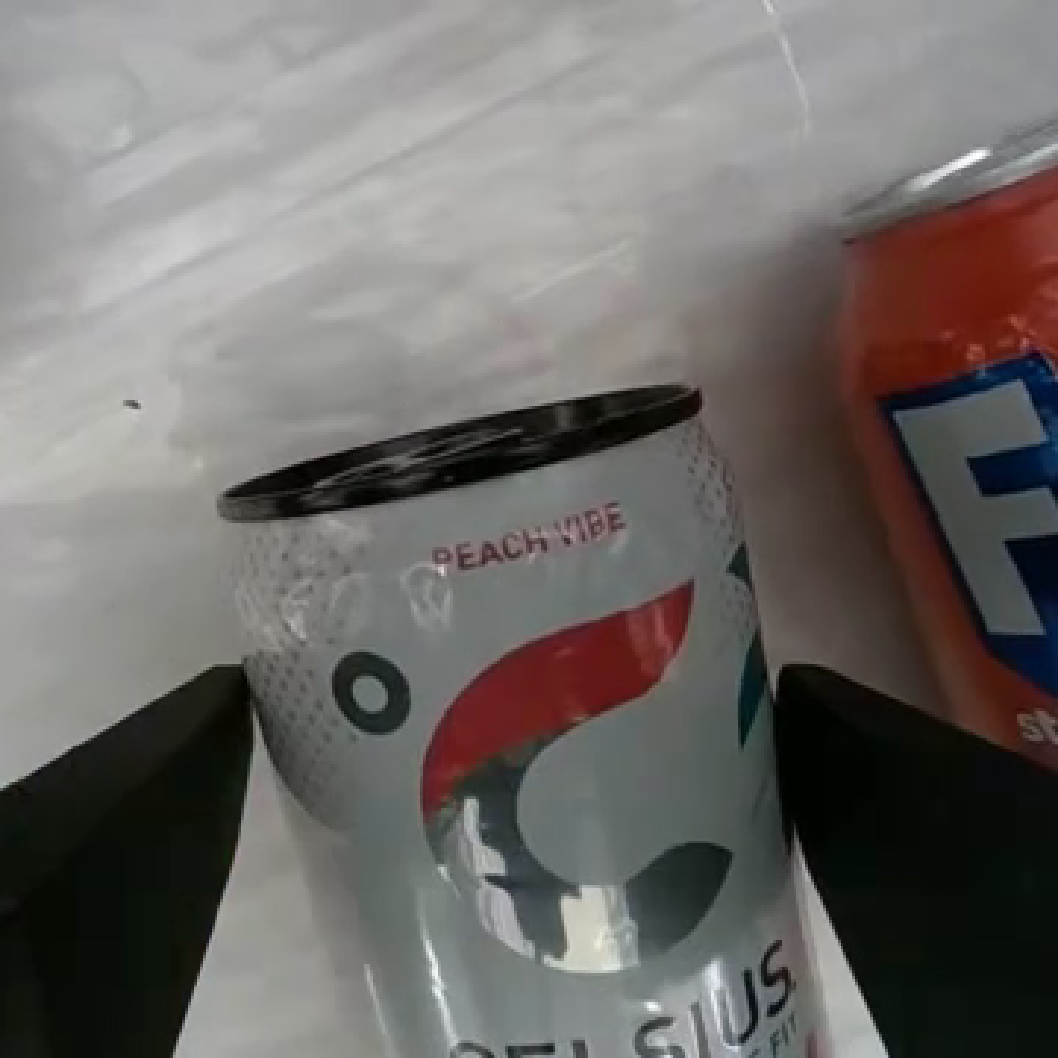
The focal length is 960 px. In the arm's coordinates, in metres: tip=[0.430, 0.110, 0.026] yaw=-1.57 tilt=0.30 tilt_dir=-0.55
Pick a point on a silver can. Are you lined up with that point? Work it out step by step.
Silver can: pixel (501, 606)
Going straight down, the gripper lands at: (501, 704)
Error right in the image: about -0.007 m
Error up in the image: about 0.016 m
Image right, in the arm's axes = (cos(yaw), sin(yaw)) = (cos(-1.57), sin(-1.57)) = (0.001, -1.000)
Image up, in the arm's axes = (-sin(yaw), cos(yaw)) = (1.000, 0.001)
Move = error right * image right + error up * image up = -0.007 * (0.001, -1.000) + 0.016 * (1.000, 0.001) = (0.016, 0.007) m
New position = tip + move = (0.430, 0.110) + (0.016, 0.007) = (0.446, 0.117) m
Distance to move = sqrt(0.016^2 + 0.007^2) = 0.017 m
Lined up (within 0.02 m)? 0.017 < 0.02, so yes
